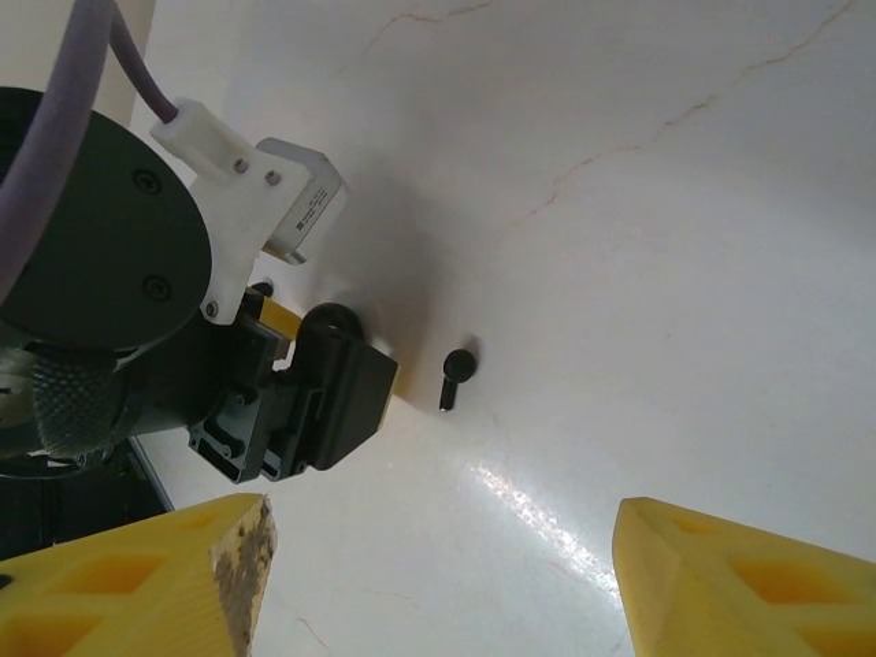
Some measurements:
If the robot kept only the right half of the image, would the black round disc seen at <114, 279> still be visible?
A. no B. yes
A
Would pulling the black round disc to the right bring it closer to the centre of the photo?
A. no B. yes
B
To get the tiny black earbud seen at <460, 366> sharp after focusing on the black round disc, would the focus have to move closer in?
A. no B. yes
A
